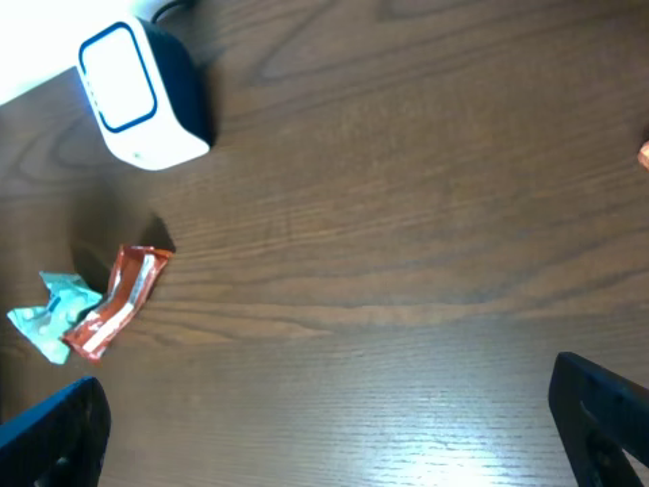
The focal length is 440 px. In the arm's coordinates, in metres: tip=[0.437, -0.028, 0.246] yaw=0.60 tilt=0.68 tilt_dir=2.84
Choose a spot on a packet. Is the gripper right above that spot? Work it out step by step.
Packet: pixel (139, 263)
Going straight down, the gripper lands at: (472, 316)
Gap right in the picture: about -0.314 m
Gap up in the picture: about 0.042 m
Picture right, in the arm's axes = (cos(yaw), sin(yaw)) = (cos(0.60), sin(0.60)) = (0.825, 0.565)
Picture up, in the arm's axes = (-sin(yaw), cos(yaw)) = (-0.565, 0.825)
Move = gap right * picture right + gap up * picture up = -0.314 * (0.825, 0.565) + 0.042 * (-0.565, 0.825) = (-0.283, -0.143) m
New position = tip + move = (0.437, -0.028) + (-0.283, -0.143) = (0.154, -0.171) m
Length of the move = sqrt((-0.283)^2 + (-0.143)^2) = 0.317 m
Lined up (within 0.02 m)? 0.317 >= 0.02, so no
